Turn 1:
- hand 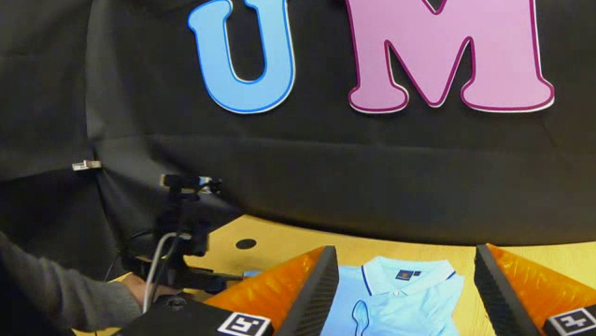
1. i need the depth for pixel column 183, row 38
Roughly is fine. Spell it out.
sixty-one centimetres
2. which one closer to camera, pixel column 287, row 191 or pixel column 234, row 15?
pixel column 234, row 15
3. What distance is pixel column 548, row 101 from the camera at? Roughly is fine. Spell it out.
thirty centimetres
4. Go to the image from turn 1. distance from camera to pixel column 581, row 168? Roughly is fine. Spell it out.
thirty-two centimetres
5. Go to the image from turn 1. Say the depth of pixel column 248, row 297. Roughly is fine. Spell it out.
eleven centimetres
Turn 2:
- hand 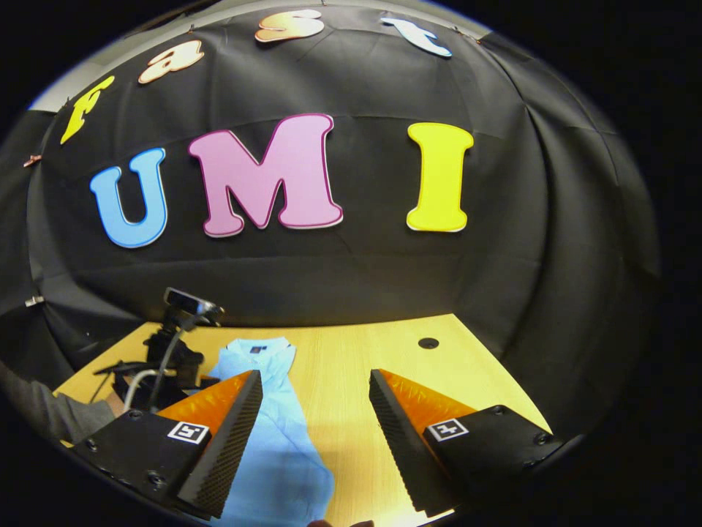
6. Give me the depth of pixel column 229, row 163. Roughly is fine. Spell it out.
forty-three centimetres
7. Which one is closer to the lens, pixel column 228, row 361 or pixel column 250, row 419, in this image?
pixel column 250, row 419
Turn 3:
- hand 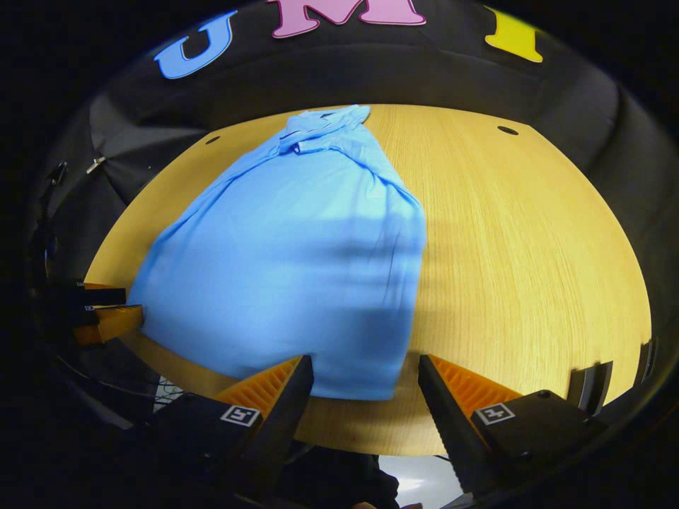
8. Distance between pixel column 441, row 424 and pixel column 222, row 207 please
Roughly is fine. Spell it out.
thirty-three centimetres
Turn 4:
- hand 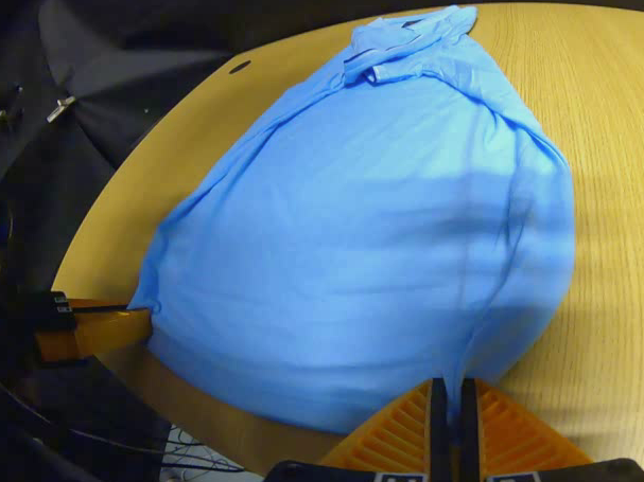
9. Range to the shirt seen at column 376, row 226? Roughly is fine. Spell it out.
twenty centimetres
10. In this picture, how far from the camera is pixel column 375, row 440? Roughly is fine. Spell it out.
nine centimetres
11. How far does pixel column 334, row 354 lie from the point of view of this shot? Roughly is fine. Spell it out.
seventeen centimetres
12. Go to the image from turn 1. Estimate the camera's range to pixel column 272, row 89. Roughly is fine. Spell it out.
fifty-seven centimetres
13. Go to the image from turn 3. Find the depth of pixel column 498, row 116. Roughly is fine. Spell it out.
forty-two centimetres
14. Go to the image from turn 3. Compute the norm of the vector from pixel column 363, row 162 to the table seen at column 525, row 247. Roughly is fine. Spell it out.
twenty-three centimetres
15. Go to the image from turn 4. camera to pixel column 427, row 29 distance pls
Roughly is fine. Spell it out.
thirty-eight centimetres
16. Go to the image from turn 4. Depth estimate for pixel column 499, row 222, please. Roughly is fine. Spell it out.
seventeen centimetres
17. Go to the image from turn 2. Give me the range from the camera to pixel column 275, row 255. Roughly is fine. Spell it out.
fifty-four centimetres
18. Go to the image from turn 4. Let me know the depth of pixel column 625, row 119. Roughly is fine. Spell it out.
seventeen centimetres
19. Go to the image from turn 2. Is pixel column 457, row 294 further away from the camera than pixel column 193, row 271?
yes
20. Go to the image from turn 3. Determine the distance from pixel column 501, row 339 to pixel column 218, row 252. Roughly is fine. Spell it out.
twenty-eight centimetres
